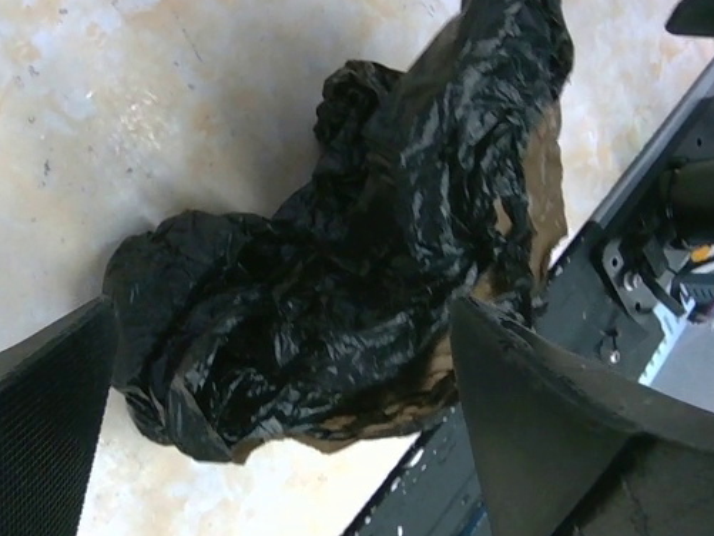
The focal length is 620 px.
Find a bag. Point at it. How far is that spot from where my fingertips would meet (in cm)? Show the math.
Where the fingertips would meet: at (283, 314), depth ≈ 14.9 cm
Bag: at (354, 275), depth ≈ 21.5 cm
Ahead = object depth − fingertip depth = 21.5 − 14.9 = 6.6 cm
Right of the fingertips ≈ 2.4 cm
Down from the fingertips ≈ -0.5 cm
Distance = √(ahead² + right² + down²) = √(6.6² + 2.4² + (-0.5)²) = 7.0 cm
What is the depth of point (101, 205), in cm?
25.7
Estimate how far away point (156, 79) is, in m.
0.27
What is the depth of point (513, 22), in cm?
18.9
